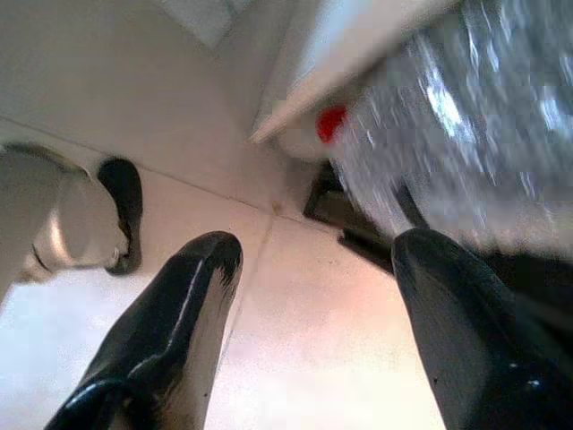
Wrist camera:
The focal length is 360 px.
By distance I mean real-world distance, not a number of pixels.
The distance separating point x=266, y=289 and point x=436, y=15 is roughly 59.2 centimeters.
By my estimate, point x=256, y=143 is 63.9 centimeters from the camera.
Checking point x=72, y=318 against point x=540, y=67, the one with less depth is point x=540, y=67.
